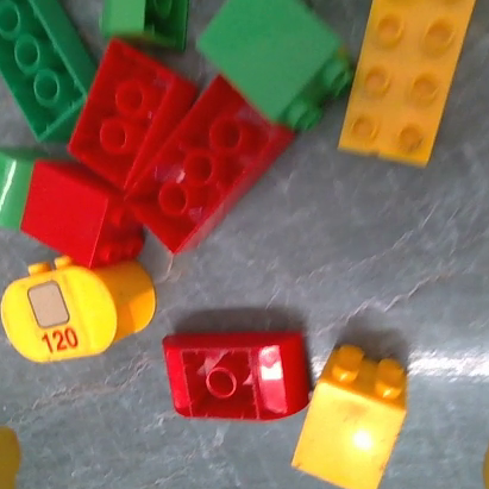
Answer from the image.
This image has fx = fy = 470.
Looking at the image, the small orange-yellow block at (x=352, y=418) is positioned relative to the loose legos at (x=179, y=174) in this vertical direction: down.
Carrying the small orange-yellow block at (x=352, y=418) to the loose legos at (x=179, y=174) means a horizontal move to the left in the frame.
